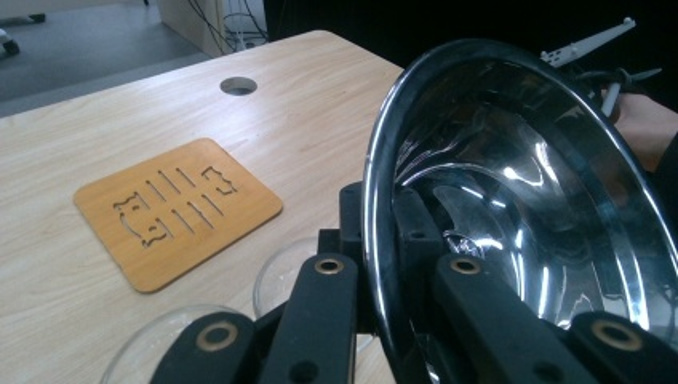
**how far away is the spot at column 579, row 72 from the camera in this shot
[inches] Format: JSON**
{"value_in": 14}

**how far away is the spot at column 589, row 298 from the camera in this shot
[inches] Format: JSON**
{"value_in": 6}

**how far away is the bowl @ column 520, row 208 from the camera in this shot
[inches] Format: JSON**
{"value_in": 7}

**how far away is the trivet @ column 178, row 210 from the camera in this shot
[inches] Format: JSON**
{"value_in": 12}

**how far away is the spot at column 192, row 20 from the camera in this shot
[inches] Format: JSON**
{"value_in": 66}

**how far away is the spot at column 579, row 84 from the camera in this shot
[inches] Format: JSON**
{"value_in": 13}

